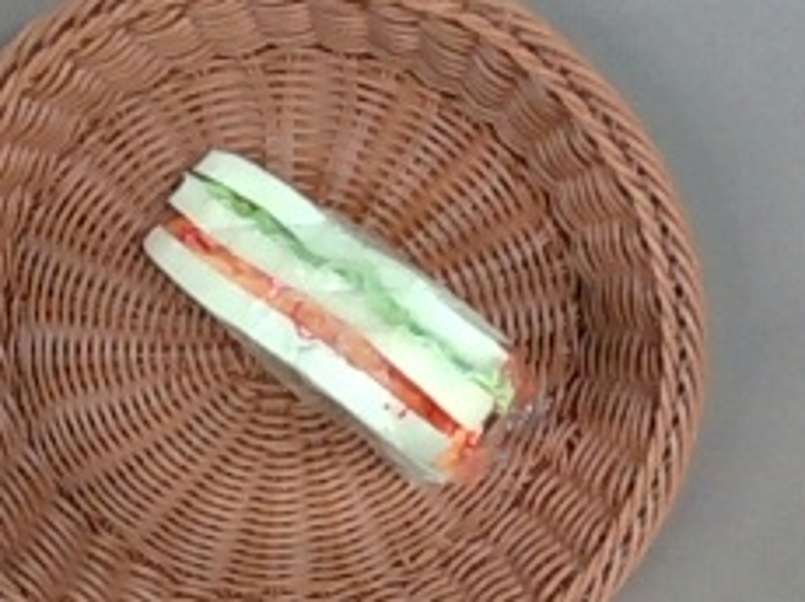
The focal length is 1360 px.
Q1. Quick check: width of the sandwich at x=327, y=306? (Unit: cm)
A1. 5.2 cm

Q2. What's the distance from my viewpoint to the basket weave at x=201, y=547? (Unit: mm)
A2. 548 mm

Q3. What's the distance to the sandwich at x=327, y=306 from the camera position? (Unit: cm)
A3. 44.0 cm

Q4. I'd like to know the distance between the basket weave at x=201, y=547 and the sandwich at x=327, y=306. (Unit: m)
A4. 0.150 m

